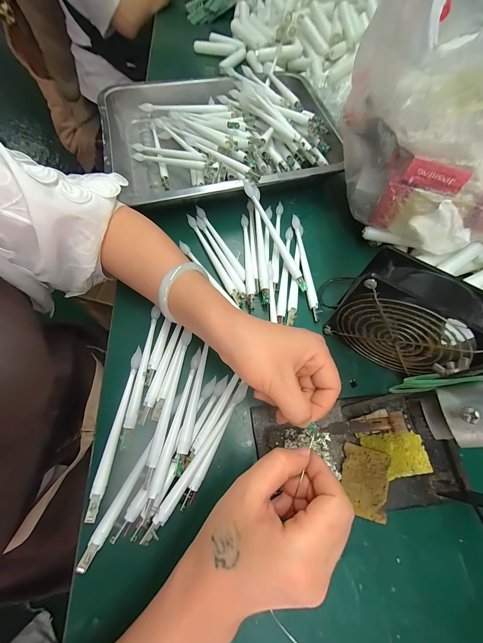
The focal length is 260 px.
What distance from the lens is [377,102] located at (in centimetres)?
27.5

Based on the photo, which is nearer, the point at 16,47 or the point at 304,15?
the point at 304,15

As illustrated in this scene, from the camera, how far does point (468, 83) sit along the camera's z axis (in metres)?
0.231

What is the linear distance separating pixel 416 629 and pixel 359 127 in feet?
1.552

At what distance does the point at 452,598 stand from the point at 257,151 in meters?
0.526

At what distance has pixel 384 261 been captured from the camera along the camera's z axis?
0.735ft

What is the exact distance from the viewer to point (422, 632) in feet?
0.685

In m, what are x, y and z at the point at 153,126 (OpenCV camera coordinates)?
(-0.140, -0.313, 0.416)

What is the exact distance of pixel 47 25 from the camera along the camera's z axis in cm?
69.4

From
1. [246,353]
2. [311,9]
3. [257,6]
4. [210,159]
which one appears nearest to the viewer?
[246,353]

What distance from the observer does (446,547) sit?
0.232 m

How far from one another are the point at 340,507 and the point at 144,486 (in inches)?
6.74

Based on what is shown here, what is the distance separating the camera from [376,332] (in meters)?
0.252

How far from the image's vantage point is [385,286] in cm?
20.4

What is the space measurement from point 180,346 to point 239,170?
0.824 feet

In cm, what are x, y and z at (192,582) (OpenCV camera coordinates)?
(-3.1, 16.6, 16.5)

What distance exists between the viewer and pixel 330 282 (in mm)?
334

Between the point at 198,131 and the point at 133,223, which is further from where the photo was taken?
the point at 198,131

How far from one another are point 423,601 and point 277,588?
0.584ft

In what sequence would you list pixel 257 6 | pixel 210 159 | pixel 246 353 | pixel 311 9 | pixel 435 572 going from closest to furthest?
pixel 246 353, pixel 435 572, pixel 210 159, pixel 311 9, pixel 257 6

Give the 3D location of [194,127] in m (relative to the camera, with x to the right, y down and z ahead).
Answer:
(-0.070, -0.289, 0.386)

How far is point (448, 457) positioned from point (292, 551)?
8.09 inches
